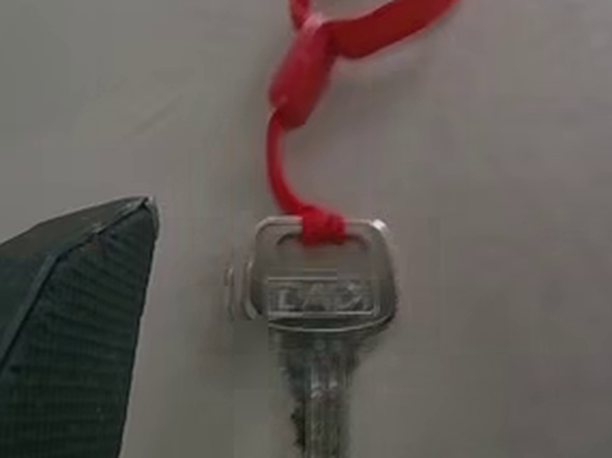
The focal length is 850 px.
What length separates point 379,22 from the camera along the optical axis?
0.141 meters

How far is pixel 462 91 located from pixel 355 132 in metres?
0.020

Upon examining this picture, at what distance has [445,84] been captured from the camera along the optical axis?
0.141m

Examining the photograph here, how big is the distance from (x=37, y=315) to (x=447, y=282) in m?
0.066

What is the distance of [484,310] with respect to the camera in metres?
0.118

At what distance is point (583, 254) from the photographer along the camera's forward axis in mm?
121

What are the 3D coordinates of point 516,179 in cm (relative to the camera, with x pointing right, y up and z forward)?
(3.3, 0.8, 13.0)

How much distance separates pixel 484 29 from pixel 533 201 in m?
0.037

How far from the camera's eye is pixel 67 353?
7.7 centimetres

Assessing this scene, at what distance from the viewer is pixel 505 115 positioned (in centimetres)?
13.7

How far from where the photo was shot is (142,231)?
10.1 centimetres

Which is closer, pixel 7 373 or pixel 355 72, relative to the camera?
pixel 7 373

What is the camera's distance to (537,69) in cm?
14.1

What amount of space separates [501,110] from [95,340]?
0.081 meters

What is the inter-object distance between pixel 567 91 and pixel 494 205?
26 mm

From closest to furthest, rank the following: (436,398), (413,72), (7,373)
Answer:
(7,373)
(436,398)
(413,72)

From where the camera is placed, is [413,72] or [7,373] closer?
[7,373]

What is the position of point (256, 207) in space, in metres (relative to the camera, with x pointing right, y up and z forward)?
(-0.007, 0.003, 0.133)

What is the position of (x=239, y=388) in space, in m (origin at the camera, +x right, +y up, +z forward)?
(-0.009, -0.022, 0.118)

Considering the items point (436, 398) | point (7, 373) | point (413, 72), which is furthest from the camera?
point (413, 72)

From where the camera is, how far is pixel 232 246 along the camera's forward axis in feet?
0.425

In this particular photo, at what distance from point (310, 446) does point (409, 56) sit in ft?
0.225
